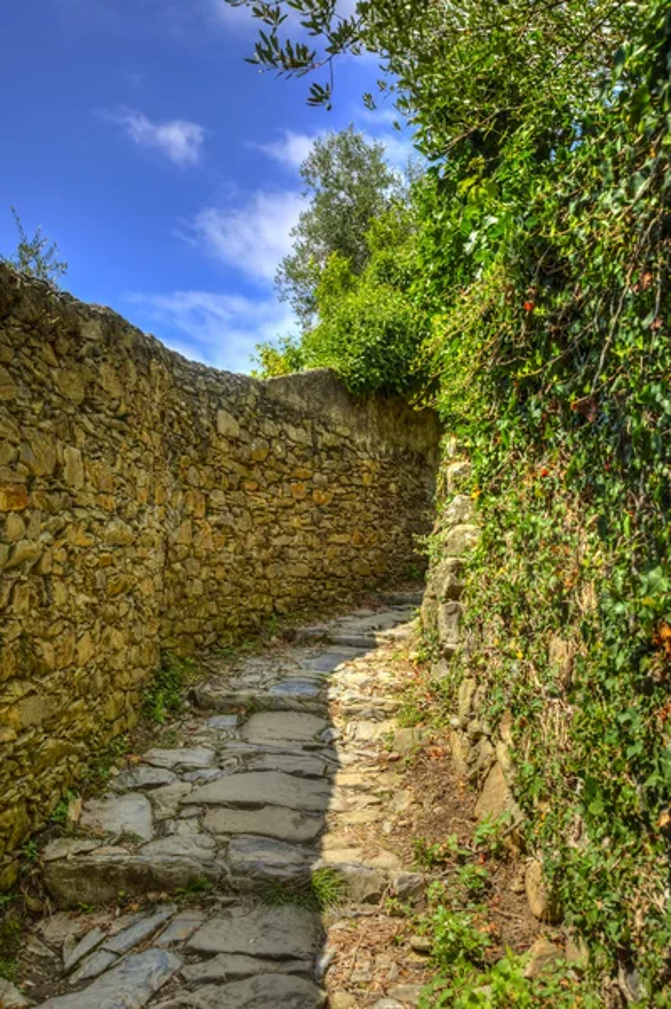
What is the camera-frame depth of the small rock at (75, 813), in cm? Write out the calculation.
Opposite edges: (76, 796), (71, 827)
Physical span parallel to the image plane: about 15.4 cm
Span in pixels = sqrt((76 - 71)^2 + (827 - 796)^2) = 31 px
Focal length: about 650 px
Depth = focal length * physical span / span in pixels = 650 * 15.4 / 31 = 322.9 cm
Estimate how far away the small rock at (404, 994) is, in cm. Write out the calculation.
Opposite edges: (388, 994), (419, 994)
Physical span parallel to the image plane: about 11.1 cm
Span in pixels = 419 - 388 = 31 px
Depth = focal length * physical span / span in pixels = 650 * 11.1 / 31 = 232.7 cm
